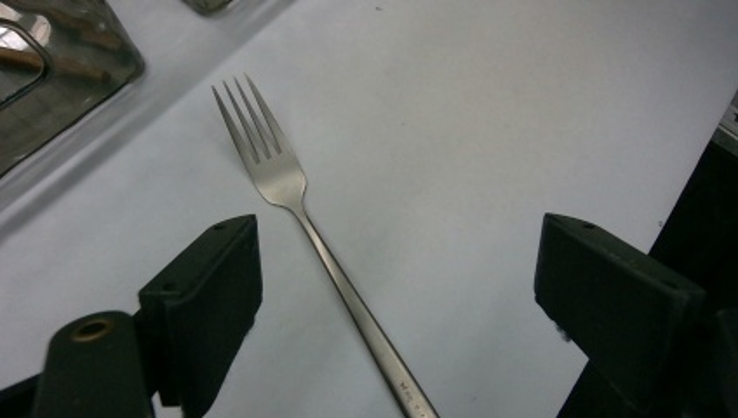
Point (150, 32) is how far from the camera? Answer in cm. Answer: Approximately 19.9 centimeters.
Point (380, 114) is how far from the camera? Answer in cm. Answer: Approximately 20.2 centimeters.
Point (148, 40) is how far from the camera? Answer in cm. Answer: Approximately 19.8 centimeters.
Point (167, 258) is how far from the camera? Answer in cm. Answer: Approximately 16.9 centimeters.
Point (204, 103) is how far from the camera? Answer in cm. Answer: Approximately 19.2 centimeters.
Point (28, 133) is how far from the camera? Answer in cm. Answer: Approximately 16.2 centimeters.
